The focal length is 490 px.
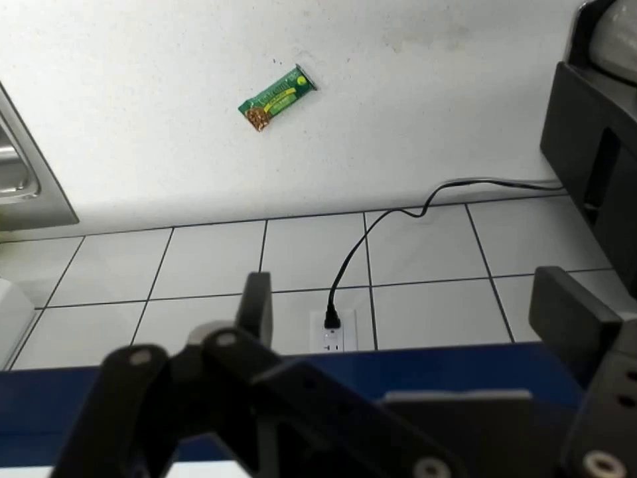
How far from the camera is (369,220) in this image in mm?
967

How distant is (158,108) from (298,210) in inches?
12.85

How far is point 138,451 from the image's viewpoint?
84 mm

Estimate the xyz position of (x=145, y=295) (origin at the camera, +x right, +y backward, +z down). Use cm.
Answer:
(-31.5, -88.0, 10.3)

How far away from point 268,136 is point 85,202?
16.57 inches

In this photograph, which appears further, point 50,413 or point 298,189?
point 298,189

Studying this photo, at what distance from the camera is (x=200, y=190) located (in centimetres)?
96.6

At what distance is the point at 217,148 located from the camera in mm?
902

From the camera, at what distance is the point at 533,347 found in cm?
33.2

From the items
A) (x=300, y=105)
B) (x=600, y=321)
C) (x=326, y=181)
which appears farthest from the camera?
(x=326, y=181)

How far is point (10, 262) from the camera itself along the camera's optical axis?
39.45 inches

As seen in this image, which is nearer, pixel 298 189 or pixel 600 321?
pixel 600 321

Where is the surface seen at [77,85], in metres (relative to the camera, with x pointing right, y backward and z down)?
(-0.412, -0.827, -0.264)

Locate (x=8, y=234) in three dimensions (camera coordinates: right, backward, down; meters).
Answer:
(-0.682, -1.061, -0.010)

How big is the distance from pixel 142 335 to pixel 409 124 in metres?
0.580

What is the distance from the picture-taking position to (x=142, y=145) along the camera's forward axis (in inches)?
35.56

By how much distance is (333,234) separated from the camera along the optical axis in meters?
0.950

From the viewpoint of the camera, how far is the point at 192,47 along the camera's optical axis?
778mm

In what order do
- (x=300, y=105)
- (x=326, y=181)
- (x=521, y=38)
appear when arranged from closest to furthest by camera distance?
(x=521, y=38) < (x=300, y=105) < (x=326, y=181)

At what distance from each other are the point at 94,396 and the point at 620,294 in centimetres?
83.6

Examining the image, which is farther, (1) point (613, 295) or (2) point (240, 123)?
(2) point (240, 123)

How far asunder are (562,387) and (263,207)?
0.747 m

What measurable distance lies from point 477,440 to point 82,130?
95.2cm
